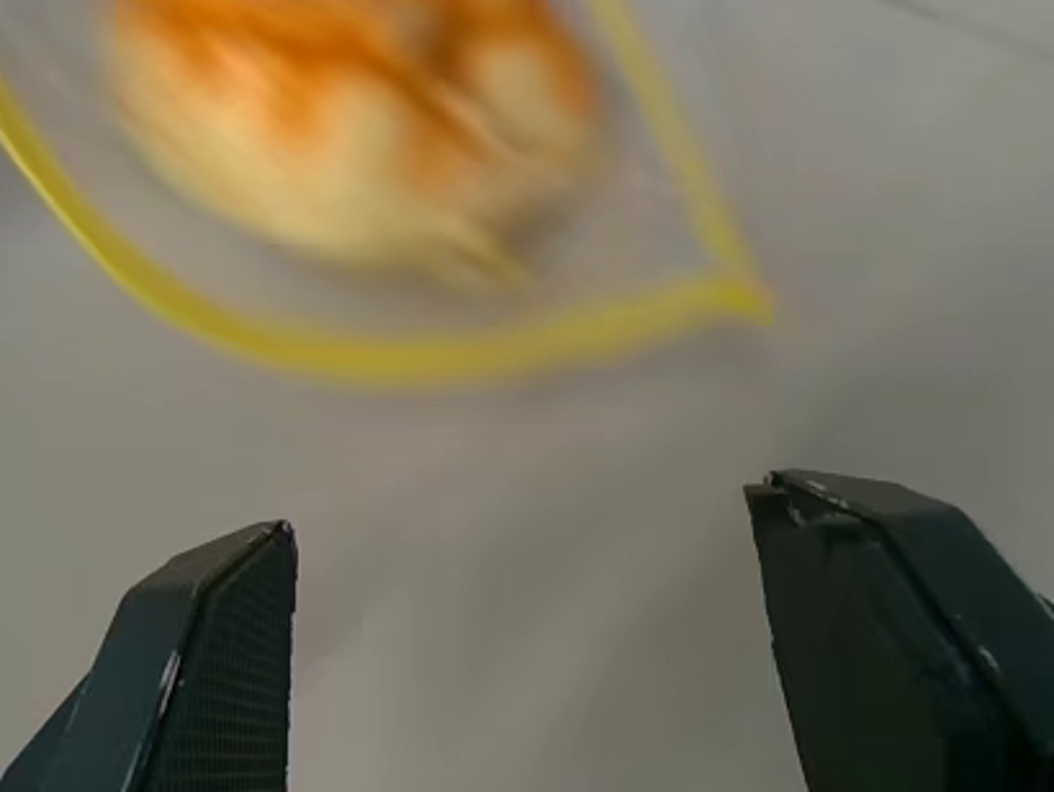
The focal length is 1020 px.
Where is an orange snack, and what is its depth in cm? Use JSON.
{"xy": [379, 104], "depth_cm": 19.0}
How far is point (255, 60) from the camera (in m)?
0.194
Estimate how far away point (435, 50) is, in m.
0.192
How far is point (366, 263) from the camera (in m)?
0.202
